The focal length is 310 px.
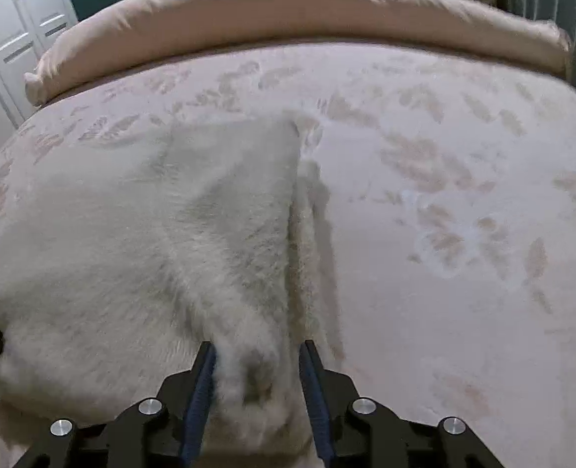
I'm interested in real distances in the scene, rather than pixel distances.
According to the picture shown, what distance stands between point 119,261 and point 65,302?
1.57 inches

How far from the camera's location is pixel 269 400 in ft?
0.358

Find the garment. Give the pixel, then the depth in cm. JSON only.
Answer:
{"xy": [138, 269], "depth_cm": 14.0}

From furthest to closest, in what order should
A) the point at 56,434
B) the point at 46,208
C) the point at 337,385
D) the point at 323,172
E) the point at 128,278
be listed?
the point at 323,172 → the point at 46,208 → the point at 128,278 → the point at 337,385 → the point at 56,434

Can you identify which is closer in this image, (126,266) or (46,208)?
(126,266)

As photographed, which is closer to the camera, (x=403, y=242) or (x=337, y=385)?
(x=337, y=385)

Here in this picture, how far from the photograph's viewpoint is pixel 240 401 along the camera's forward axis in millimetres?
103

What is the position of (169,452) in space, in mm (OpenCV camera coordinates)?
(-27, 51, 55)

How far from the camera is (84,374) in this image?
0.111 m

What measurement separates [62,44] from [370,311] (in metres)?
0.930

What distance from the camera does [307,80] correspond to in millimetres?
409

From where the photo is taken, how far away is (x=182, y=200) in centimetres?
17.0

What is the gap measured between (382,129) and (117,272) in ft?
0.947

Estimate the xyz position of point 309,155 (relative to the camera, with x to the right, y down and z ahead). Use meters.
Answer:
(0.021, -0.075, 0.284)

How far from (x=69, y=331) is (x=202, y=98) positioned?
1.214ft

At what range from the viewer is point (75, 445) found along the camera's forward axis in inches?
1.90

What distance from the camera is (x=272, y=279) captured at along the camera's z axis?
0.447 feet

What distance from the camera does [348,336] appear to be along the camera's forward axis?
0.557ft
